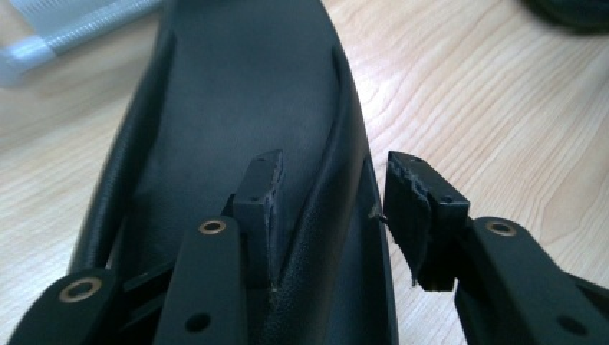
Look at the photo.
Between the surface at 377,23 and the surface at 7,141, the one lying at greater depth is the surface at 377,23.
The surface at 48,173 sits 13.4 cm from the camera.
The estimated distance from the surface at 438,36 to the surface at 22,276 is 26.2 cm.
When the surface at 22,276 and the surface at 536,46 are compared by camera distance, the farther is the surface at 536,46.
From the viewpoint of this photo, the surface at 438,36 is 21.6 cm away.
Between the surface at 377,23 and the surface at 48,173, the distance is 20.2 cm.
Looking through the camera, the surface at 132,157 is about 13.0 cm away.
